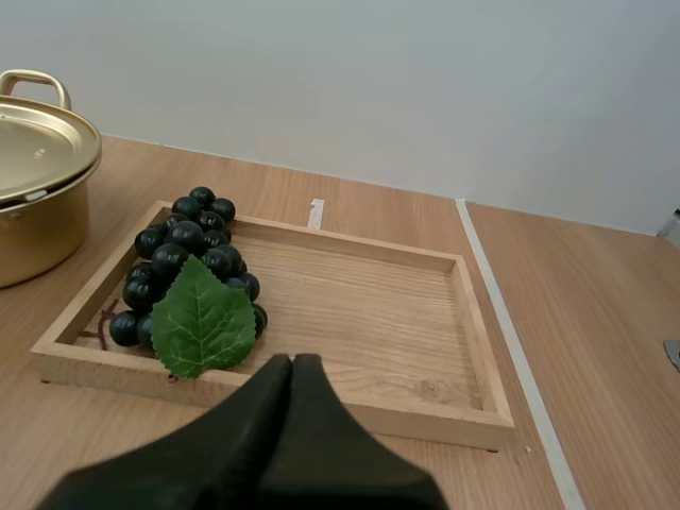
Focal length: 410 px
The pot appears at a camera distance of 28.3 centimeters.
The green leaf is roughly 5.3 centimeters across.
